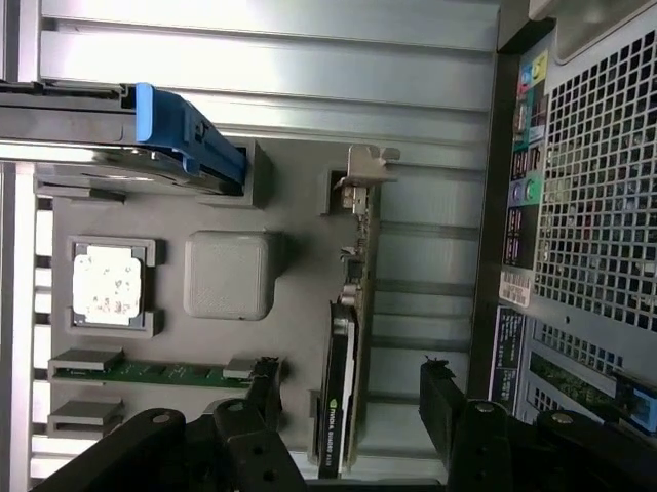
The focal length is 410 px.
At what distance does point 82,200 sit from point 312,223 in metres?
0.151

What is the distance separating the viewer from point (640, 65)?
15.6 cm

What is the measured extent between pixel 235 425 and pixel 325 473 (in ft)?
0.439

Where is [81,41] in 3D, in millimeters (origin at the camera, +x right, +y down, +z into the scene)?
(-167, -142, 271)

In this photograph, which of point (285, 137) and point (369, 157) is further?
point (285, 137)

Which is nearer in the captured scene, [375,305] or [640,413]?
[640,413]

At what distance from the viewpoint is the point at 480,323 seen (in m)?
0.265

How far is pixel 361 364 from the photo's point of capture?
0.276 m

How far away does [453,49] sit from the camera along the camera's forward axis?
0.879 feet

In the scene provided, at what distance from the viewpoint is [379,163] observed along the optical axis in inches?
5.87

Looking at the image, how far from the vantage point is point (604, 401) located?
16.3 cm

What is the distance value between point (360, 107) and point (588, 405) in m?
0.212

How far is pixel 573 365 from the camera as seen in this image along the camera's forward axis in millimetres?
192

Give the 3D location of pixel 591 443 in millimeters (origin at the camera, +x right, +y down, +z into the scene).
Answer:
(56, 41, 84)

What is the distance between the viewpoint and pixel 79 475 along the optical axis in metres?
0.075

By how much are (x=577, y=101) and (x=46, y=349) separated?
0.361 metres

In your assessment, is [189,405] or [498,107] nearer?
[498,107]

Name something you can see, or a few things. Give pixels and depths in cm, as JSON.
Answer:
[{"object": "gpu", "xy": [344, 349], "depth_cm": 19.7}, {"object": "black cooler", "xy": [332, 400], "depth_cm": 19.9}, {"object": "grey fixture tray", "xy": [299, 204], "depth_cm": 27.2}]
